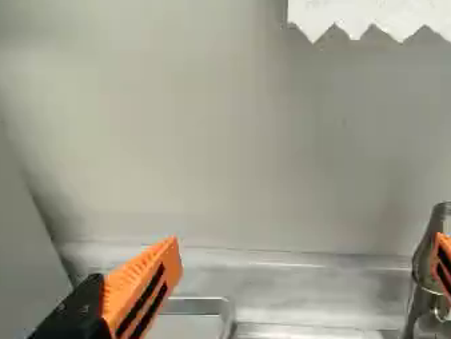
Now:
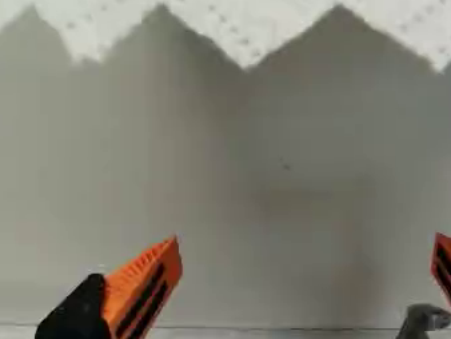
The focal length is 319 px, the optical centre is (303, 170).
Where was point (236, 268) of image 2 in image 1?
[300, 202]
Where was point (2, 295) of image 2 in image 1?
[122, 221]
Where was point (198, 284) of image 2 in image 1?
[270, 215]
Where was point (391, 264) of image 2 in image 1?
[418, 202]
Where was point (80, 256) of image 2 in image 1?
[186, 190]
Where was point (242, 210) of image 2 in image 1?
[308, 156]
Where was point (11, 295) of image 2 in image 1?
[129, 221]
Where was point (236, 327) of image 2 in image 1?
[296, 250]
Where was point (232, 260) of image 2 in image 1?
[298, 196]
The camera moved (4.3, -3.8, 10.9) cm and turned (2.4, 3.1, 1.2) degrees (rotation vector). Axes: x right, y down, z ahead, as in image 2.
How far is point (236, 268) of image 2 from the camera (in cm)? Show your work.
In image 1: (300, 202)
Lens distortion: small
Without the rotation = (300, 202) rotated by (-2.4, -3.1, -1.2) degrees = (283, 216)
Disparity in y = 216 - 268 = -52 px
Pixels from centre = 216 - 170 = 46 px
Depth = (focal length * move down - pixels from centre * move ahead) / disparity = (319 * (-3.8) - 46 * 10.9) / (-52) = (-1212.2 - 501.4) / (-52) = -1713.6 / (-52) = 33.0 cm
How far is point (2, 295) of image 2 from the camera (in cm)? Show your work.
In image 1: (122, 221)
Lens distortion: too large to triangulate
Estimated depth ≈ 35.1 cm
